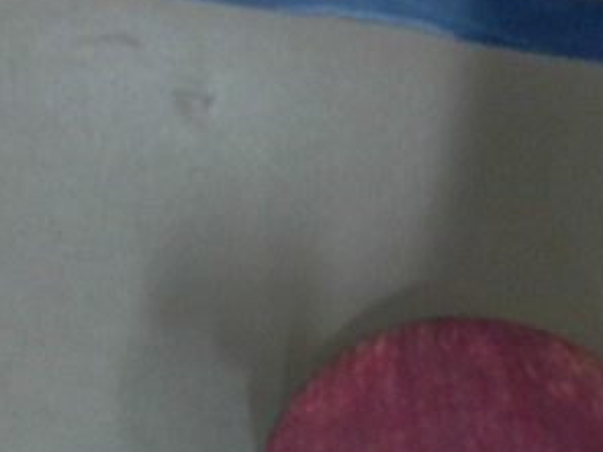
Query: What is the depth value of point column 279, row 121? In m, please. Answer in a sentence.
Result: Its depth is about 0.148 meters.
Query: Depth of point column 538, row 197 from the viewer? In m, please. Tell me briefly.
Result: 0.150 meters from the camera.
Query: What's the distance to point column 293, row 399 from the camera position? In m, please. Answer in a sentence.
Result: It's 0.157 meters away.
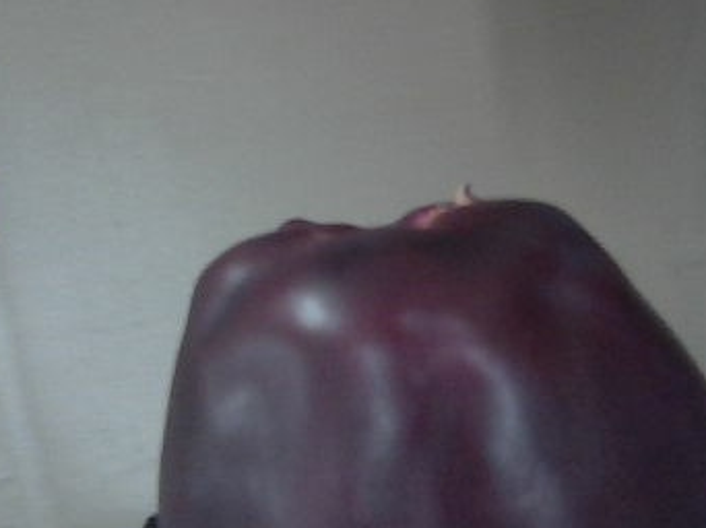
Query: What is the depth value of point column 46, row 337? In m, please. Answer in a sentence.
Result: Its depth is about 0.302 meters.
Query: Depth of point column 248, row 328 from the viewer? In m, please. Tell me briefly.
Result: 0.120 meters from the camera.
Query: What's the distance to point column 676, row 460 from the camera position? In m, please. Answer in a sentence.
Result: It's 0.119 meters away.
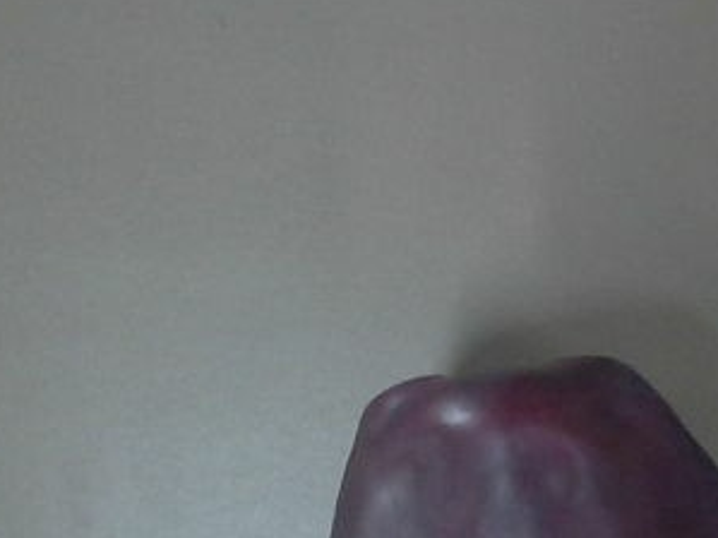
Query: What is the depth value of point column 94, row 118? In m, please. Answer in a sentence.
Result: Its depth is about 0.250 meters.
Query: Depth of point column 291, row 3 from the viewer? In m, please. Tell me briefly.
Result: 0.239 meters from the camera.
Query: What's the distance to point column 342, row 431 from the camera position? In m, please. Answer in a sentence.
Result: It's 0.238 meters away.
